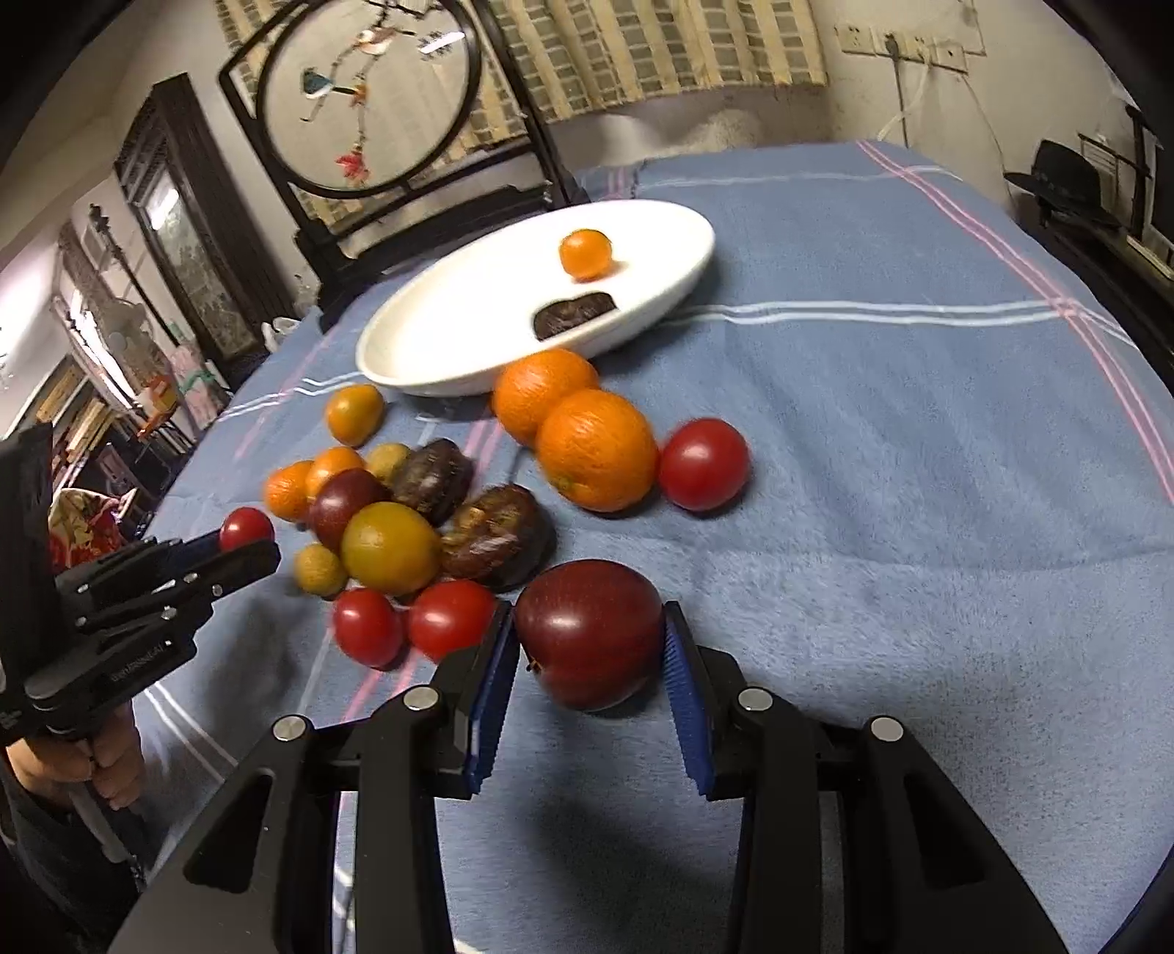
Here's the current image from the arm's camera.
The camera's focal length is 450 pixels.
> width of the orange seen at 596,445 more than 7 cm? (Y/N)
N
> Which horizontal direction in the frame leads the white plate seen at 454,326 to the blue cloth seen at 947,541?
Right
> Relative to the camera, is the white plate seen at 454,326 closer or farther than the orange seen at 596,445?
Farther
